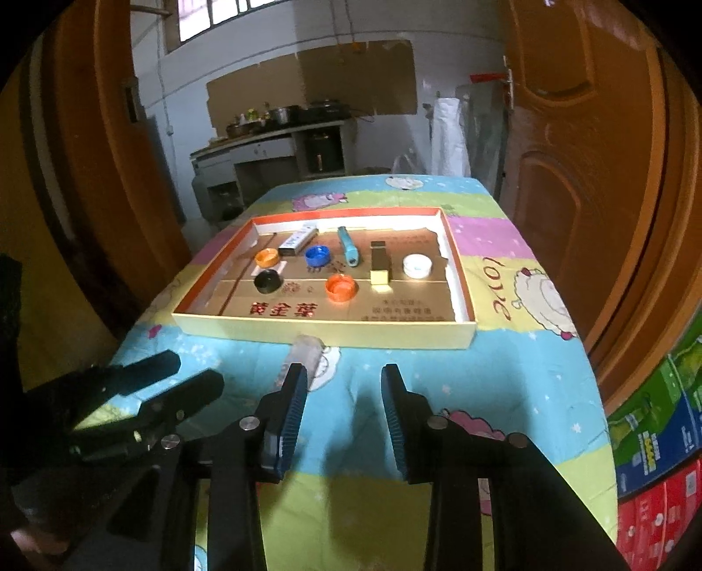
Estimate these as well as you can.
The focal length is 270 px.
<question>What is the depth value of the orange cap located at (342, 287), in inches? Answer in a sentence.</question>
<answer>From the lens, the orange cap located at (342, 287) is about 11.2 in away.</answer>
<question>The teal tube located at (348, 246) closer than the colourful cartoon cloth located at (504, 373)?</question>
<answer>No</answer>
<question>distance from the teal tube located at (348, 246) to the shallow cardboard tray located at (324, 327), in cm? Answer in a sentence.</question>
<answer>The straight-line distance between the teal tube located at (348, 246) and the shallow cardboard tray located at (324, 327) is 12.3 cm.</answer>
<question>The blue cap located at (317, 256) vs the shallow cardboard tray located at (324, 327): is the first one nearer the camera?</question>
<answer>No</answer>
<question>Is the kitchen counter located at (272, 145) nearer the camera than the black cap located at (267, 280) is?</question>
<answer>No</answer>
